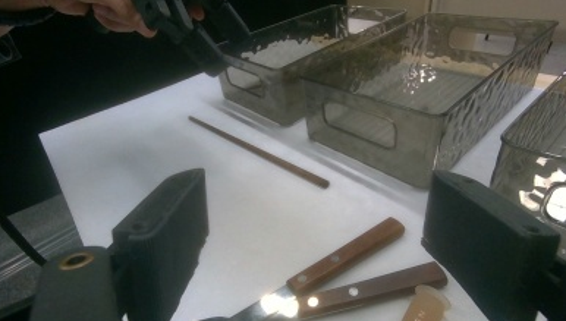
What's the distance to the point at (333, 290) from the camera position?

The depth is 204 mm.

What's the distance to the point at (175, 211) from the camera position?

The depth is 76 mm.

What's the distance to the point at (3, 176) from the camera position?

The depth is 1214 mm.

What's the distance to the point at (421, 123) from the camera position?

The depth is 241 mm.

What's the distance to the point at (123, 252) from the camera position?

The depth is 66 mm.

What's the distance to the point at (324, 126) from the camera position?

The depth is 336 mm.

